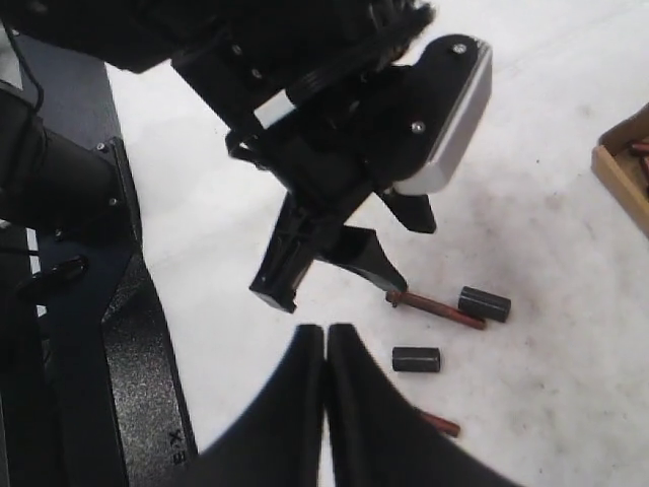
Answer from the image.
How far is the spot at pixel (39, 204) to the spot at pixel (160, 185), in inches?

Roughly 4.3 in in a straight line.

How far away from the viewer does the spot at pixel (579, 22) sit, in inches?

Maybe 15.9 in.

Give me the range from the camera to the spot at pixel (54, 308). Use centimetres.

Roughly 50.8 cm.

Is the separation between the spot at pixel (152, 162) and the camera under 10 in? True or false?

false

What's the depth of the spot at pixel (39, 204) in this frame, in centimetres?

It's roughly 46.7 cm from the lens.

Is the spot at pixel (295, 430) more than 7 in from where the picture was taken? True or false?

false

